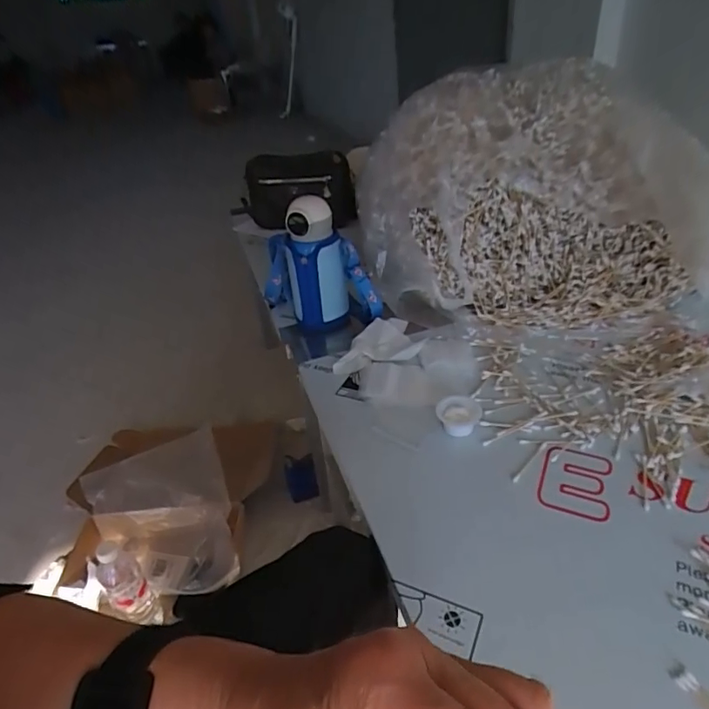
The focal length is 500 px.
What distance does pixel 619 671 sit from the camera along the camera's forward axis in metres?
0.39

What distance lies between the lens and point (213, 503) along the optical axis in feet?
3.40

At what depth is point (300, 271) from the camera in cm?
78.6

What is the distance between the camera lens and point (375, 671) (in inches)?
6.75

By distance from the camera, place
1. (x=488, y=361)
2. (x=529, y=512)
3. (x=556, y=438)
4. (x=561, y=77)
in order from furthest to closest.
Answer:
(x=561, y=77)
(x=488, y=361)
(x=556, y=438)
(x=529, y=512)

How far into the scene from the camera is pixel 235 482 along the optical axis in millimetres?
1380

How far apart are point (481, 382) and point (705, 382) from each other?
26.6 centimetres

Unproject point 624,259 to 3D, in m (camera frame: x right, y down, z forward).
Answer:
(0.426, -0.149, 0.792)

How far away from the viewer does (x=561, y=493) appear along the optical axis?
530mm

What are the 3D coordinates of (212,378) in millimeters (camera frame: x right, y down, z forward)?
(-444, 75, 1562)

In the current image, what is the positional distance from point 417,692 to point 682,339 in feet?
2.33

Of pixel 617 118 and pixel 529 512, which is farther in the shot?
pixel 617 118

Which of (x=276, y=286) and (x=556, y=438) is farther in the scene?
(x=276, y=286)

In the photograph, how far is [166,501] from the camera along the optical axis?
1031mm

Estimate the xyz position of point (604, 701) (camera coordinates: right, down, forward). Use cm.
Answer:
(18.7, 26.0, 37.6)

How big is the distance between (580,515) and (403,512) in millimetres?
180

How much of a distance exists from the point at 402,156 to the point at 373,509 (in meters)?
0.56

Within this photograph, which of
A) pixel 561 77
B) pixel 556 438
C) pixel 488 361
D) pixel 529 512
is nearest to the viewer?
pixel 529 512

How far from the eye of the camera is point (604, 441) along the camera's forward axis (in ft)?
1.89

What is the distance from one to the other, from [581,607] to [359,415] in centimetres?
32.6

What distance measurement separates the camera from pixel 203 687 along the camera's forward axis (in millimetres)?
211

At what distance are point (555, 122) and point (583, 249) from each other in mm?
205
